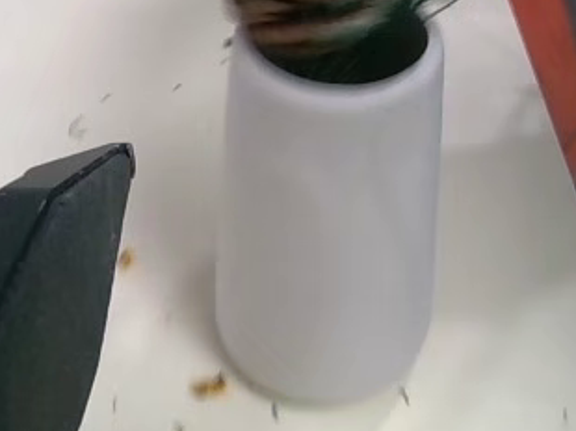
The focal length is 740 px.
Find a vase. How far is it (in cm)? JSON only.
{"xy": [327, 229], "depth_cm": 19.6}
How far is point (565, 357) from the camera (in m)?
0.264
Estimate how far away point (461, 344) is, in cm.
26.9
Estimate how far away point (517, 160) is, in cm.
33.6
